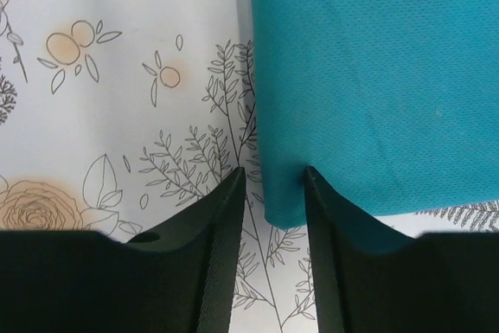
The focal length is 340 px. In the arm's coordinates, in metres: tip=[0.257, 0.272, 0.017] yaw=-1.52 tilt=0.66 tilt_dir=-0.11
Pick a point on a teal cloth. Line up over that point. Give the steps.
Teal cloth: at (404, 31)
Spot straight below the gripper: (273, 173)
Error right in the image ≈ 0.052 m
Error up in the image ≈ 0.059 m
Image right, in the arm's axes = (cos(yaw), sin(yaw)) = (cos(-1.52), sin(-1.52)) = (0.051, -0.999)
Image up, in the arm's axes = (-sin(yaw), cos(yaw)) = (0.999, 0.051)
Move = error right * image right + error up * image up = 0.052 * (0.051, -0.999) + 0.059 * (0.999, 0.051) = (0.062, -0.049) m
Target = tip + move = (0.257, 0.272) + (0.062, -0.049) = (0.319, 0.223) m
Length of the move = sqrt(0.062^2 + (-0.049)^2) = 0.079 m
Lined up to begin with (within 0.02 m)? 0.079 >= 0.02, so no
